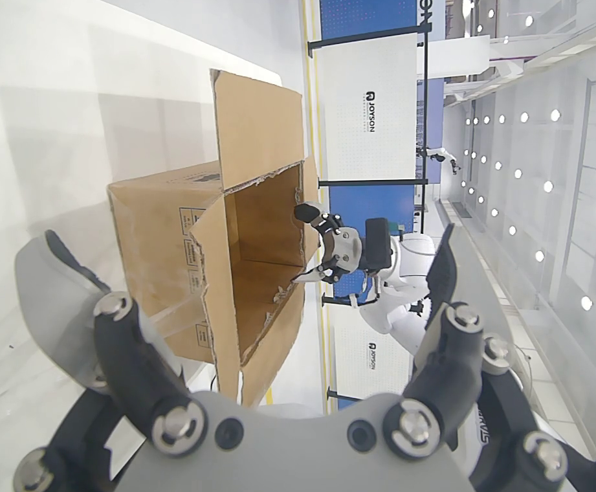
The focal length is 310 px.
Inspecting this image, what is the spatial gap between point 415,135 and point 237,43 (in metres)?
1.94

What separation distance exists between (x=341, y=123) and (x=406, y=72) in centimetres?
78.3

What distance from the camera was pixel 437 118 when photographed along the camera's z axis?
4138 mm

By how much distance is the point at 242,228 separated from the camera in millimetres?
680

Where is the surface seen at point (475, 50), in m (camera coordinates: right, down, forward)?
(2.538, -2.768, 4.062)

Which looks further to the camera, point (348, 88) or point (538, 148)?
point (538, 148)

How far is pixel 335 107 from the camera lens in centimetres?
312.7

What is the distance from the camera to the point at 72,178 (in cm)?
32.1

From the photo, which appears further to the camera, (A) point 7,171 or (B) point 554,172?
(B) point 554,172

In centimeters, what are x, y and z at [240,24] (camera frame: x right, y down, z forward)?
(-35.6, -135.6, 175.8)

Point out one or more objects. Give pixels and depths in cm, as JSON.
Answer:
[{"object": "box", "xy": [160, 230], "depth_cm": 35.6}]

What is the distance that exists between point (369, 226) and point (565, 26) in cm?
603.4

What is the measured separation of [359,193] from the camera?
337.0 centimetres

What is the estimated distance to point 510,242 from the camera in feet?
21.10

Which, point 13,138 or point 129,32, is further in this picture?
point 129,32

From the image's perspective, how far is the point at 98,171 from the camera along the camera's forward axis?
0.35 metres

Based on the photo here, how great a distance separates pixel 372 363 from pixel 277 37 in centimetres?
375.5

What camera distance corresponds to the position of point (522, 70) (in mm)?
4569
